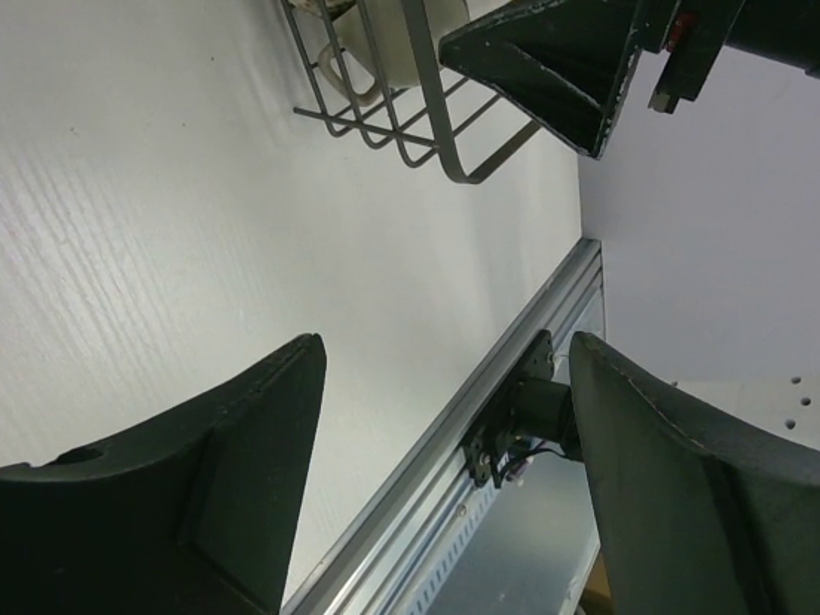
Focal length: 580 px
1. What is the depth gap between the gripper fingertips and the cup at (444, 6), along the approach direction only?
0.206 metres
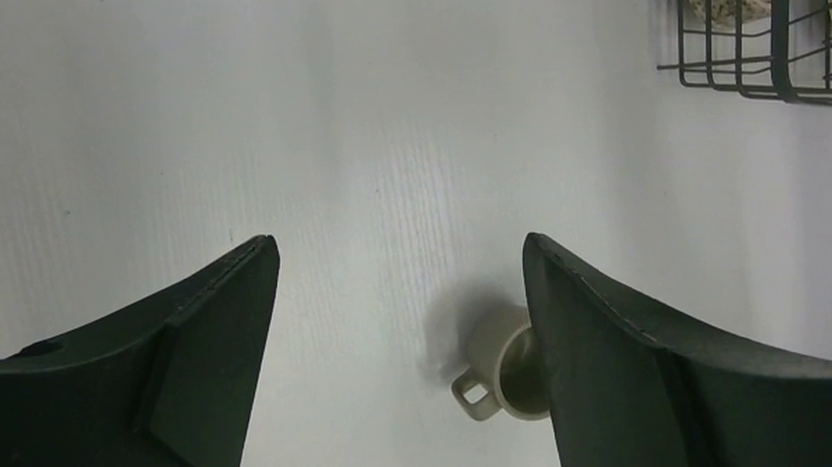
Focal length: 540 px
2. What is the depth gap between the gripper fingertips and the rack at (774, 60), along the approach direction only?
0.188 metres
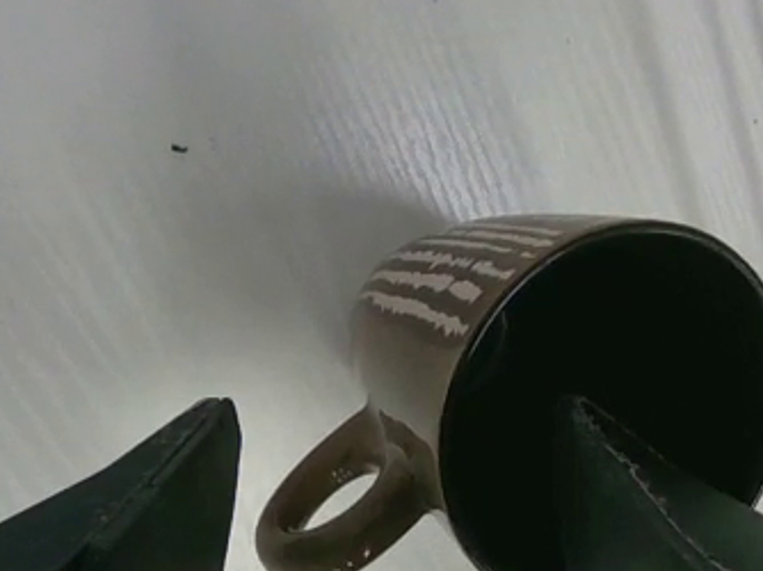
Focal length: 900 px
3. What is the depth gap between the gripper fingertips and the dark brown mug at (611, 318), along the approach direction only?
0.042 metres
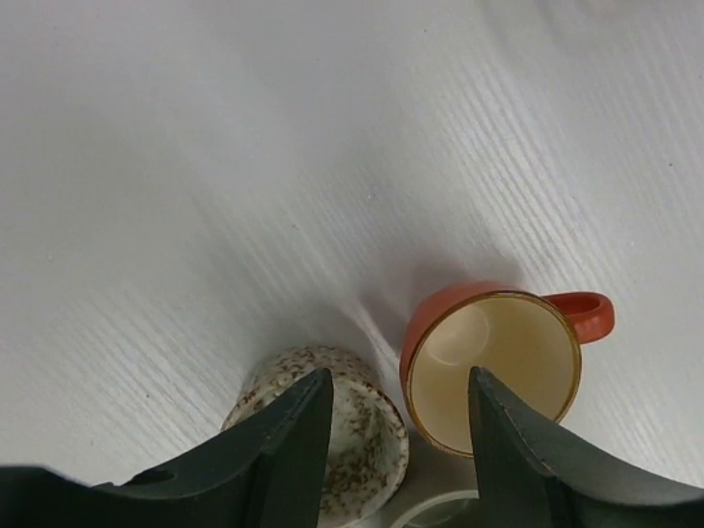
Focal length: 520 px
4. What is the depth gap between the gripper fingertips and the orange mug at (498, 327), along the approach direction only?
0.051 metres
